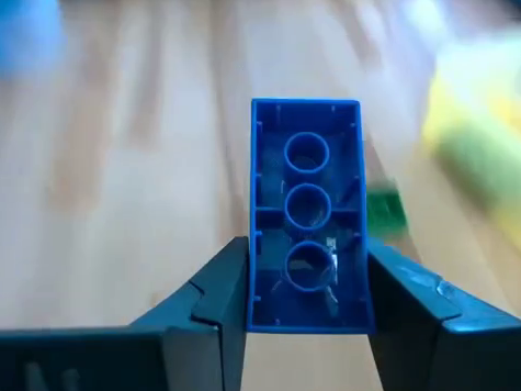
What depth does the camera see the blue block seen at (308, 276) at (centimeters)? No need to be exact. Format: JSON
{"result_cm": 10}
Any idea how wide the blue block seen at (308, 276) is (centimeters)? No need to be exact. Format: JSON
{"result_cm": 3}
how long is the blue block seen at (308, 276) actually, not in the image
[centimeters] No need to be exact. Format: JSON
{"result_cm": 6}
